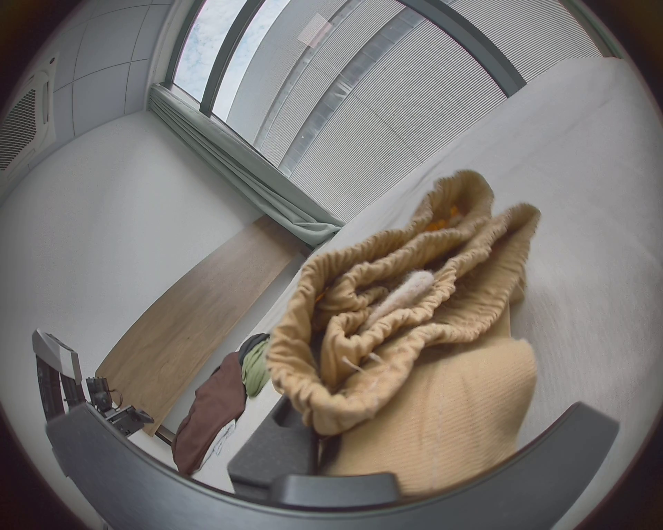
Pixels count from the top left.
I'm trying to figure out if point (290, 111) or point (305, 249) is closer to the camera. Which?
Point (290, 111).
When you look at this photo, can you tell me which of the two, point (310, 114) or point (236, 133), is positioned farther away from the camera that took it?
Point (236, 133).
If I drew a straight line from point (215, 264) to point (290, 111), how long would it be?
1035 mm.
